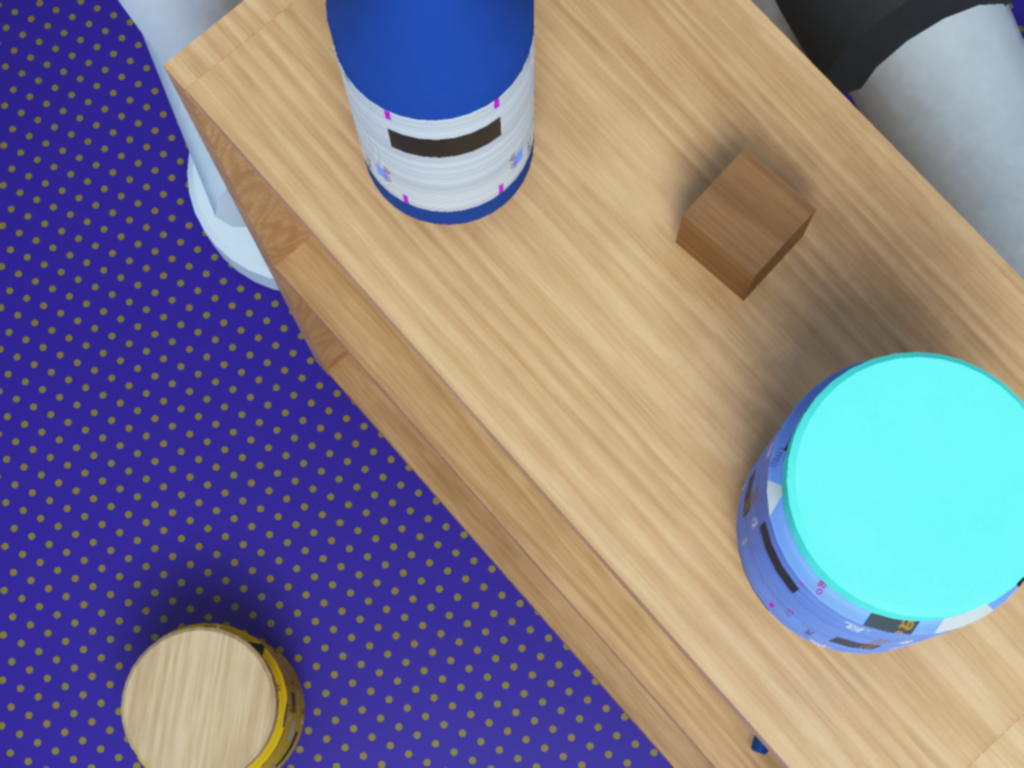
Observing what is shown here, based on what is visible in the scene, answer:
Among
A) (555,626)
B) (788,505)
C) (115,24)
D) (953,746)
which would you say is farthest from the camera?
(115,24)

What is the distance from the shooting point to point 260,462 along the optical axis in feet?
3.502

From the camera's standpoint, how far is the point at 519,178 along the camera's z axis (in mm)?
611

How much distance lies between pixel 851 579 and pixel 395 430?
0.596 m

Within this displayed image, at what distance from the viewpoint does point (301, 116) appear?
0.627 metres

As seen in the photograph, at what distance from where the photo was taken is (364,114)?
540mm

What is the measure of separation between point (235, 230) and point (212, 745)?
30.8cm

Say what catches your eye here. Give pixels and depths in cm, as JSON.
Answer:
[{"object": "cube", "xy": [744, 224], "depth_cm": 58.4}]

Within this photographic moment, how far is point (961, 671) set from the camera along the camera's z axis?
1.913ft

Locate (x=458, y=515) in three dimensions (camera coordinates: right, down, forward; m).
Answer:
(-0.031, 0.077, 1.047)

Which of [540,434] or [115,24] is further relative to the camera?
[115,24]

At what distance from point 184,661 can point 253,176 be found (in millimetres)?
315

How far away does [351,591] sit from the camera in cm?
105.0

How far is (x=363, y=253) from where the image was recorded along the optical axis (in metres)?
0.616

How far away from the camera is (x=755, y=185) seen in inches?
23.11

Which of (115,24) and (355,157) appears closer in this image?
(355,157)

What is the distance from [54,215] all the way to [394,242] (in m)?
0.545

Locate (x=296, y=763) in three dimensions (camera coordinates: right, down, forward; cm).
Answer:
(-12.4, 21.8, 102.9)
